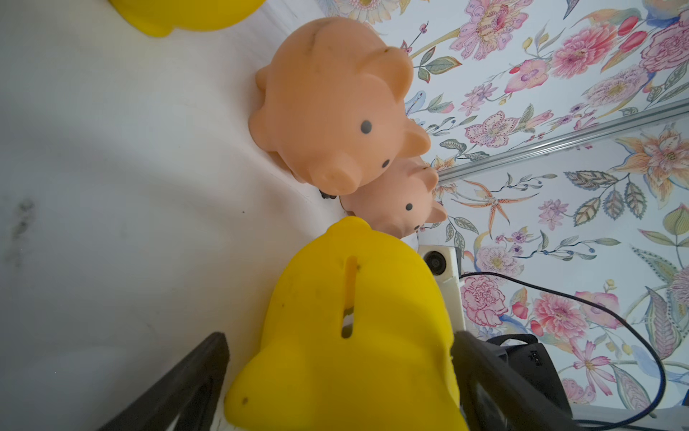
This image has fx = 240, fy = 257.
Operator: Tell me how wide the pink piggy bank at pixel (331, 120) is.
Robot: Around 4.3 inches across.
